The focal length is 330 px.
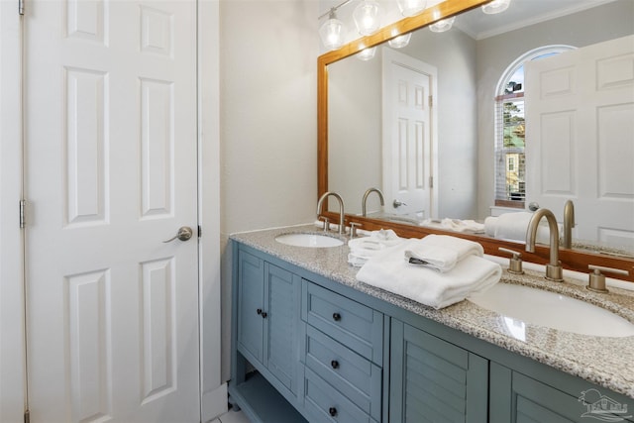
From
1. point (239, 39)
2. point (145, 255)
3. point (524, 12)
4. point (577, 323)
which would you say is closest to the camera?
point (577, 323)

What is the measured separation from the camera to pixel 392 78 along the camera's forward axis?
1709 millimetres

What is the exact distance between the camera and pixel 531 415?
69 centimetres

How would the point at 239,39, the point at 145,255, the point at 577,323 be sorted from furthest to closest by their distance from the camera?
the point at 239,39
the point at 145,255
the point at 577,323

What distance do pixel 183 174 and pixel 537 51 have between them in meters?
1.53

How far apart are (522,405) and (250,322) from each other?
48.6 inches

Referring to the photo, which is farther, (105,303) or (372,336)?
(105,303)

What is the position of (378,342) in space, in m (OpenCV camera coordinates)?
(0.19, 0.39, 1.00)

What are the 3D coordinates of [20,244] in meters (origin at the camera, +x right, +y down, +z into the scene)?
(-1.08, 0.12, 1.22)

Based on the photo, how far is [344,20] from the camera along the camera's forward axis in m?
1.93

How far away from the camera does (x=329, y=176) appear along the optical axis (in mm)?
2092

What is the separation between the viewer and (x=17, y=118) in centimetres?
119

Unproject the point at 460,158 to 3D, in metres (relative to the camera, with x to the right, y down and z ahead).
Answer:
(0.62, -0.23, 1.44)

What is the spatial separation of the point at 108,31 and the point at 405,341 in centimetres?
161

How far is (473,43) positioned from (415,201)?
712 mm

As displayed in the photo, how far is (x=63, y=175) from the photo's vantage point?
4.26 ft

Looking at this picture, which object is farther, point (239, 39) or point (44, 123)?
point (239, 39)

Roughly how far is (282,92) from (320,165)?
19.3 inches

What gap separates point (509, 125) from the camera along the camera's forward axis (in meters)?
1.28

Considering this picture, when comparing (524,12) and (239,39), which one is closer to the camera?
(524,12)

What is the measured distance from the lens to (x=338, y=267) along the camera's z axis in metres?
1.22

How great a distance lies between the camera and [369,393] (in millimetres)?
1036

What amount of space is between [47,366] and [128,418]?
424 mm
